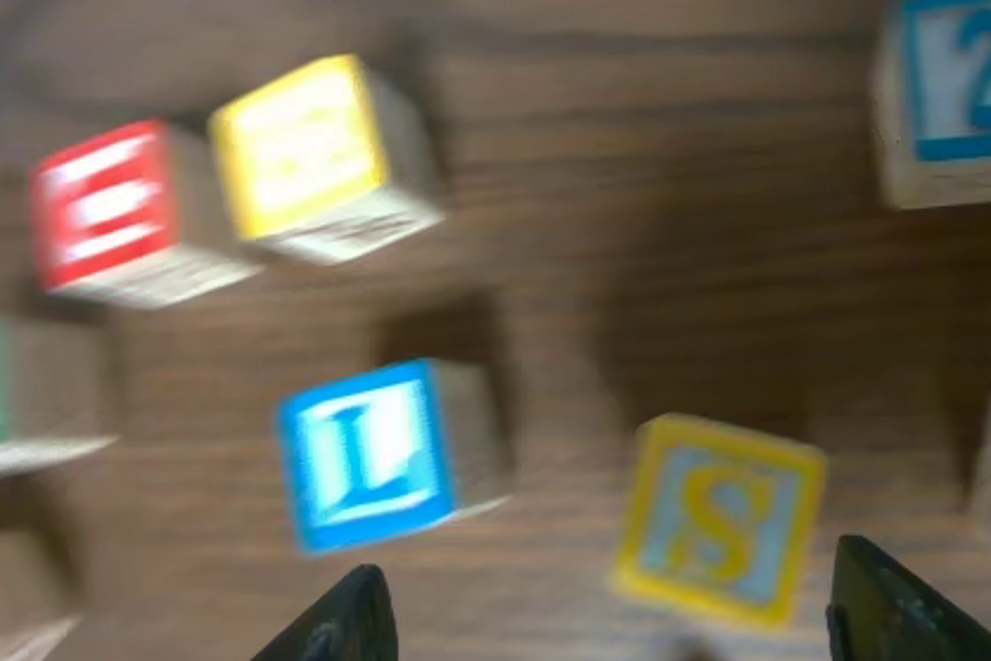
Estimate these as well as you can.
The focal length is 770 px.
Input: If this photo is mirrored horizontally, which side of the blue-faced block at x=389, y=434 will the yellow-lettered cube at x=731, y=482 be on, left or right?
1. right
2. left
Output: 2
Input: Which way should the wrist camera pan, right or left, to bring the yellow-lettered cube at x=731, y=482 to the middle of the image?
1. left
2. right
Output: 2
